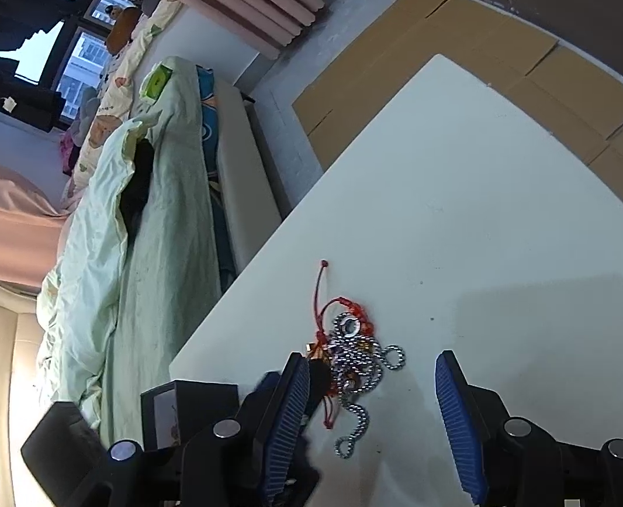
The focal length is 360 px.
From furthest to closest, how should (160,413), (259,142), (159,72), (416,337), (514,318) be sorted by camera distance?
(259,142), (159,72), (160,413), (416,337), (514,318)

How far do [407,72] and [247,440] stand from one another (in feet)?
3.397

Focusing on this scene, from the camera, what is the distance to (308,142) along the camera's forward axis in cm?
115.5

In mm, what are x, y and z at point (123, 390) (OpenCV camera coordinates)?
(-380, 257, 599)

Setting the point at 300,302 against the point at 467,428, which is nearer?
the point at 467,428

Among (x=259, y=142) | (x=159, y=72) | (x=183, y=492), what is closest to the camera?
(x=183, y=492)

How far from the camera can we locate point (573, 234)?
132mm

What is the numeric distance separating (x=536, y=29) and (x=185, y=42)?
1423 millimetres

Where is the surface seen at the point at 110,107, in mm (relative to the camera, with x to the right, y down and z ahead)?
(-1030, -725, 1492)

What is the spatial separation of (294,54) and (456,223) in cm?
157.6

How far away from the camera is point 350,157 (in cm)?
26.3

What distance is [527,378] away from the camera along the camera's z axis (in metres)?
0.133

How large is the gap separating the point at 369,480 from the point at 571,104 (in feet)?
2.418

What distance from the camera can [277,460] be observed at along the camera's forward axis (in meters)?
0.075

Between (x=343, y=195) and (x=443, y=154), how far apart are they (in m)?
0.083

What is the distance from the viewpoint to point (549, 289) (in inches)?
5.33

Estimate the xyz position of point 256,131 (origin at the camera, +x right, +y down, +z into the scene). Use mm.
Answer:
(-234, -495, 1408)

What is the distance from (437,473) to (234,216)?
0.726 meters

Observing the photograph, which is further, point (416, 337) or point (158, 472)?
point (416, 337)

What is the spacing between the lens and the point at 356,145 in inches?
10.26

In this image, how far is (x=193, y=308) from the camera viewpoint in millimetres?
541

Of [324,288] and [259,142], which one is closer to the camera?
[324,288]

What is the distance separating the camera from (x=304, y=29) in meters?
1.494
